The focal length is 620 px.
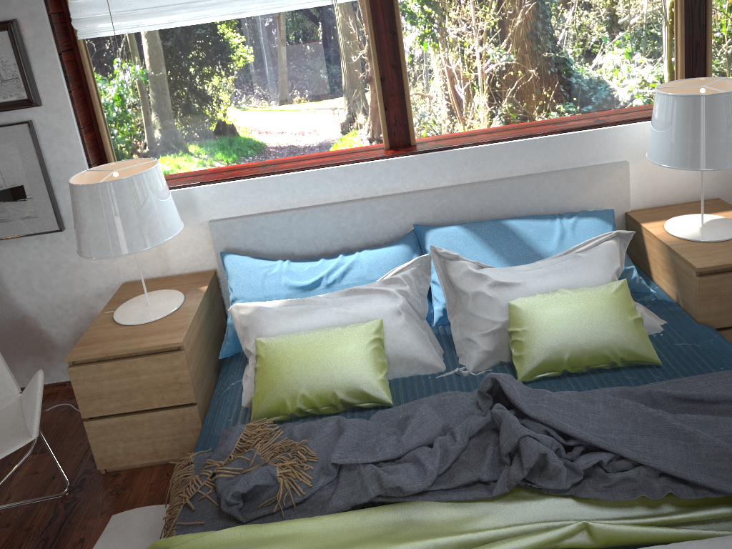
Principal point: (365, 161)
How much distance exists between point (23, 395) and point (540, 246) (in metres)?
2.10

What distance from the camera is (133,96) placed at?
277 centimetres

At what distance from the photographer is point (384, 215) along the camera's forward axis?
277 centimetres

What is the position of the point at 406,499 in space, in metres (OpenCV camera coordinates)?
(0.10, 0.86, 1.59)

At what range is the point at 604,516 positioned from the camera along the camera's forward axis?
1478 millimetres

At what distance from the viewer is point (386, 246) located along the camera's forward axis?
269 centimetres

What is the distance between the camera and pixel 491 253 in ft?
8.45

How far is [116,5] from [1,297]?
144 centimetres

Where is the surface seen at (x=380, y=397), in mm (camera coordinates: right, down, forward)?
(48, 768, 2033)

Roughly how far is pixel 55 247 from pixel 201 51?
1100 millimetres

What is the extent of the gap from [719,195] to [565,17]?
107cm

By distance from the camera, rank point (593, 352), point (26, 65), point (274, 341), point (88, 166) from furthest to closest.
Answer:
point (88, 166) → point (26, 65) → point (274, 341) → point (593, 352)

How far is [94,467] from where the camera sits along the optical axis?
2.43 meters

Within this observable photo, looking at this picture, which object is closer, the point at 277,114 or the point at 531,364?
the point at 531,364

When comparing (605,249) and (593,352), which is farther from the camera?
(605,249)

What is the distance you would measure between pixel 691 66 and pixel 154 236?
2.41m

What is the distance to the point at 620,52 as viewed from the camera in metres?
2.79

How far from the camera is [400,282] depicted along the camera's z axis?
7.81 ft

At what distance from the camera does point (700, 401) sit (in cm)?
170

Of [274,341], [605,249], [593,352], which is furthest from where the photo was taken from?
[605,249]

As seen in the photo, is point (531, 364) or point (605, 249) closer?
point (531, 364)

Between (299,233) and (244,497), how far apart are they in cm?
122

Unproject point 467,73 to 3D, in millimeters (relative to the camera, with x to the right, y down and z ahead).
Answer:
(453, -394, 2791)
